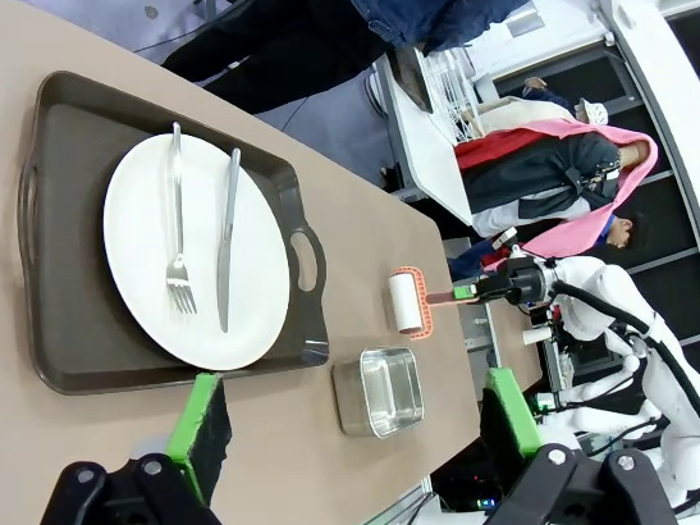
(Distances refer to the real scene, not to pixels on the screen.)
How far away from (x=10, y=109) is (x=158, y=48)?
150.8 centimetres

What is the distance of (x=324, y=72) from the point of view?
116.8 centimetres

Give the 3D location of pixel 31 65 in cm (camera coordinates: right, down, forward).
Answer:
(-30.3, -18.5, 33.9)

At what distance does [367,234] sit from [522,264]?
0.297 metres

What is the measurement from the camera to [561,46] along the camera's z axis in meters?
3.829

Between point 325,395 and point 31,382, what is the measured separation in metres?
0.395

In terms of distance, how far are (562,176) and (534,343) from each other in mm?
1327

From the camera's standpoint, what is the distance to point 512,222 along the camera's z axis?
2.003 m

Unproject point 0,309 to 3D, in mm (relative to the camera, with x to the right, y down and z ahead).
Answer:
(-263, 36, 280)

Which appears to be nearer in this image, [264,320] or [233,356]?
[233,356]

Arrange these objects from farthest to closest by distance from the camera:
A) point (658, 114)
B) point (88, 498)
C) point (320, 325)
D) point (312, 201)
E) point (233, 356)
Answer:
point (658, 114)
point (312, 201)
point (320, 325)
point (233, 356)
point (88, 498)

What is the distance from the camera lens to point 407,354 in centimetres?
74.8

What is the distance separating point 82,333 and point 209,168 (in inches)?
9.62

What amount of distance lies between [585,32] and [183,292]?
464.4 cm

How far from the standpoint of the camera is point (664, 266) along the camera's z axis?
12.602 ft

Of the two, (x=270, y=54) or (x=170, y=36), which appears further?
(x=170, y=36)

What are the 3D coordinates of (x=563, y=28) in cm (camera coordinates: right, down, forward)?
(207.5, -225.2, 377.7)

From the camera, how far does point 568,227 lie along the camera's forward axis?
1.878 m

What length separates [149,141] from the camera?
0.430 meters

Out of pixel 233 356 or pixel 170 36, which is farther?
pixel 170 36

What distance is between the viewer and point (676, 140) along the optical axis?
346.9 centimetres

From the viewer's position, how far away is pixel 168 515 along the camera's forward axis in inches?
3.23

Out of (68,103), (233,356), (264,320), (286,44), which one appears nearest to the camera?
(68,103)
